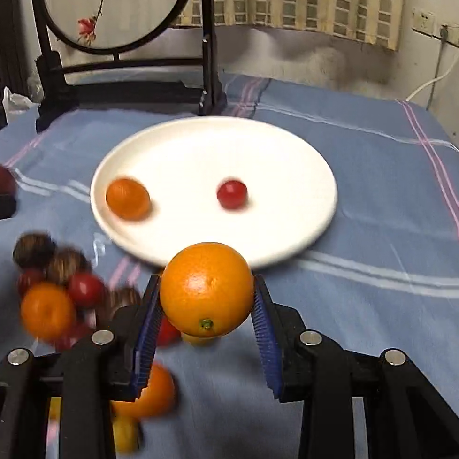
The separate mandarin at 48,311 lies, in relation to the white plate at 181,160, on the left side of it in the image.
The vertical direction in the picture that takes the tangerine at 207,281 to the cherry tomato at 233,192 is up.
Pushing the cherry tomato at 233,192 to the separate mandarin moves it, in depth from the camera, closer
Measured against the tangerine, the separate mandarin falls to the left in the image.
